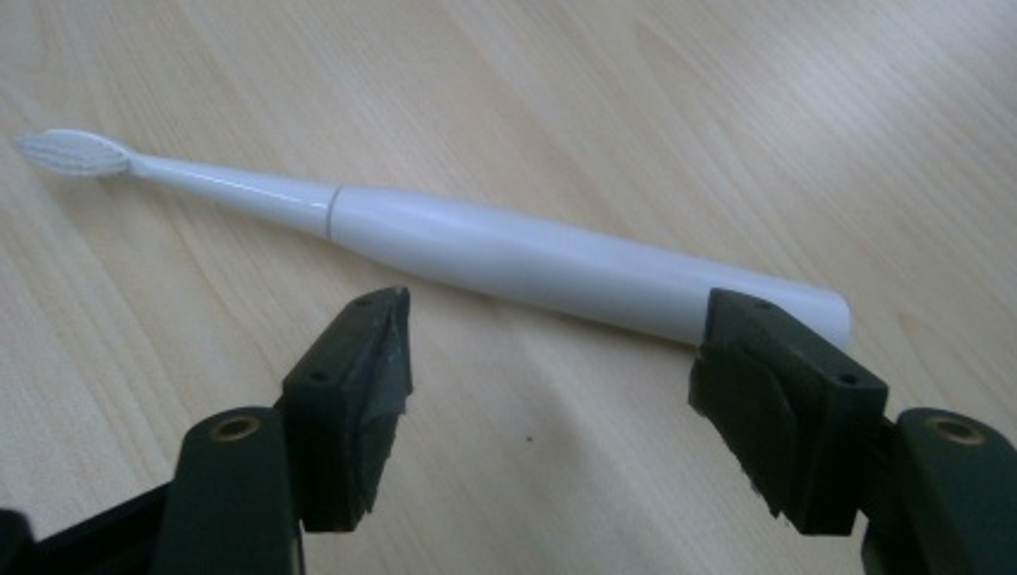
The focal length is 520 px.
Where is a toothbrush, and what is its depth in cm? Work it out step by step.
Position in the image: (480, 245)
Edge pixels: (424, 275), (442, 201)
Size in pixels = sqrt((442 - 424)**2 + (275 - 201)**2) = 76 px
Actual size ~ 2.2 cm
Distance from the camera = focal length * actual size / size in pixels = 520 * 2.2 / 76 = 15.1 cm
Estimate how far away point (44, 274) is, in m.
0.14
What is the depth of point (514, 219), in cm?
15.0
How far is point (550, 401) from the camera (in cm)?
15.4
